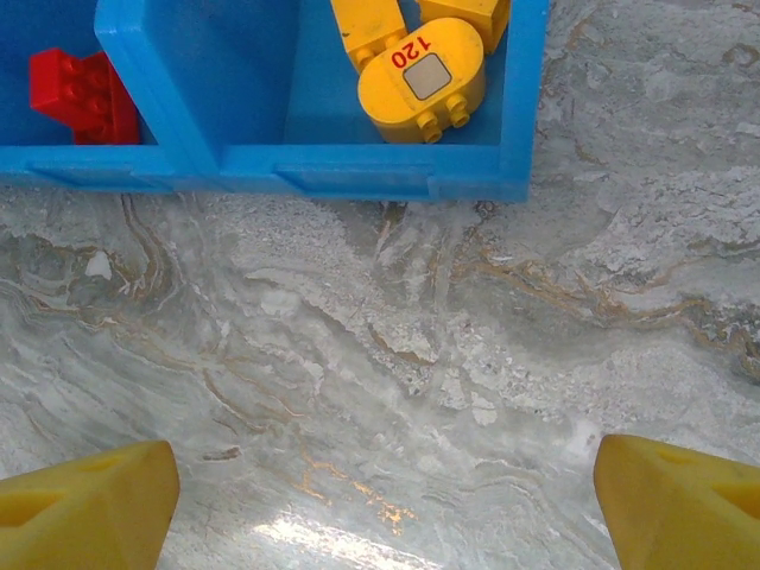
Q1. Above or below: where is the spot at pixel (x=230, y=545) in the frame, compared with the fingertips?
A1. below

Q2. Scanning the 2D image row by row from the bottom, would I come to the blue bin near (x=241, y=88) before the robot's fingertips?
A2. no

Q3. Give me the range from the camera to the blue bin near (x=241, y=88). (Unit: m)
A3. 0.226

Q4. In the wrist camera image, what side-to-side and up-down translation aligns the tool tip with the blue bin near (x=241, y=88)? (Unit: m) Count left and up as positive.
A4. +0.069, +0.063

